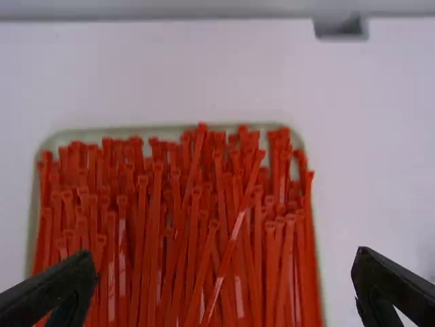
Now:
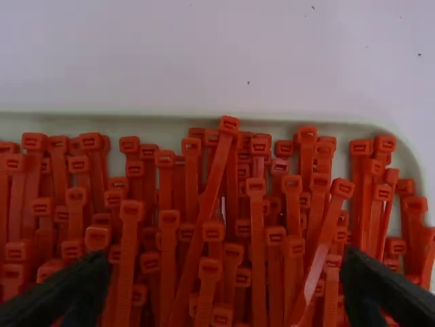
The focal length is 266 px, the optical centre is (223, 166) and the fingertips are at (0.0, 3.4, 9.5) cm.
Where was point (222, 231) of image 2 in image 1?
[202, 177]
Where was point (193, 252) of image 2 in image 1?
[188, 187]
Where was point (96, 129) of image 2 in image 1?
[136, 134]
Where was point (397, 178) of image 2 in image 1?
[292, 148]
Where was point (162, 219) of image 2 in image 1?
[172, 173]
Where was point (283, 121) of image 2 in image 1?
[231, 124]
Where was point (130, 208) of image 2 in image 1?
[157, 166]
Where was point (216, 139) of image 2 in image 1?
[196, 135]
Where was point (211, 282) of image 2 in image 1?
[197, 198]
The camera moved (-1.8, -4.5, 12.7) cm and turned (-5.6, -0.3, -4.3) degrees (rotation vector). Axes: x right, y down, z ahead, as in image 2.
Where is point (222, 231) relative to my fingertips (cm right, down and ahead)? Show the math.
Match in image 1: (202, 177)
Lens distortion: small
Corrected for the turn = (202, 177) rotated by (5.6, 0.3, 4.3) degrees = (204, 149)
Parallax in y = 149 − 231 = -82 px
Pixels from centre = 149 − 166 = -17 px
Depth = (focal length × move down − pixels from centre × move ahead) ÷ parallax = (266 × (-4.5) − (-17) × 12.7) ÷ (-82) = (-1197 − (-215.9)) ÷ (-82) = -981.1 ÷ (-82) = 12.0 cm
Right of the camera = (x − centre x) × depth ÷ focal length = (222 − 223) × 12.0 ÷ 266 = 0.0 cm
Down from the camera = (y − centre y) × depth ÷ focal length = (231 − 166) × 12.0 ÷ 266 = 2.9 cm
Offset = (right, down, depth) − fingertips = (0.0, 2.9, 12.0) − (0.0, 3.4, 9.5) = (0.0, -0.5, 2.5) cm
Would the fingertips close on that exact spot? no
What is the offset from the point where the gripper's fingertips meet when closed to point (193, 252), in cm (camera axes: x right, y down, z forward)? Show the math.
Match in image 1: (188, 187)
Lens distortion: small
Corrected for the turn = (188, 187) rotated by (5.6, 0.3, 4.3) degrees = (189, 158)
Parallax in y = 158 − 252 = -94 px
Pixels from centre = 158 − 166 = -8 px
Depth = (focal length × move down − pixels from centre × move ahead) ÷ parallax = (266 × (-4.5) − (-8) × 12.7) ÷ (-94) = (-1197 − (-101.6)) ÷ (-94) = -1095.4 ÷ (-94) = 11.7 cm
Right of the camera = (x − centre x) × depth ÷ focal length = (193 − 223) × 11.7 ÷ 266 = -1.3 cm
Down from the camera = (y − centre y) × depth ÷ focal length = (252 − 166) × 11.7 ÷ 266 = 3.8 cm
Offset = (right, down, depth) − fingertips = (-1.3, 3.8, 11.7) − (0.0, 3.4, 9.5) = (-1.3, 0.4, 2.2) cm
Would the fingertips close on that exact spot? no
